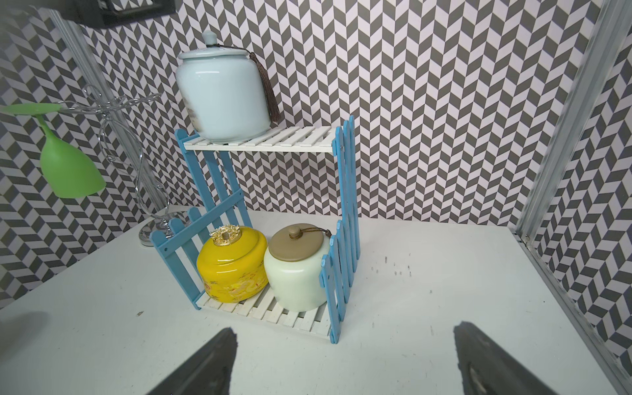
the spot at (373, 198) distance from viewpoint: 630 millimeters
the spot at (434, 68) distance from viewpoint: 457 millimeters
the spot at (472, 132) distance from viewpoint: 500 millimeters
the spot at (438, 341) distance from viewpoint: 357 millimeters
